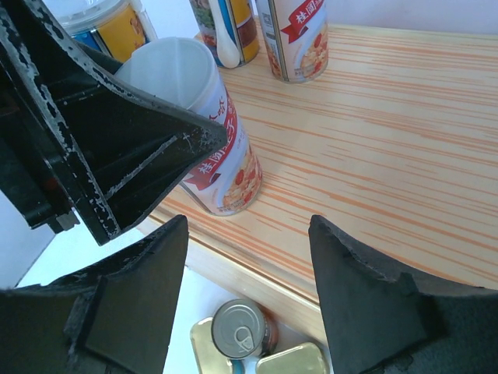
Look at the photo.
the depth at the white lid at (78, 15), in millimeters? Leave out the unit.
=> 196
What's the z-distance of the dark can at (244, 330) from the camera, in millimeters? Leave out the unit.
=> 402
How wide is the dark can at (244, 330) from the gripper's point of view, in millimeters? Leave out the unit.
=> 94
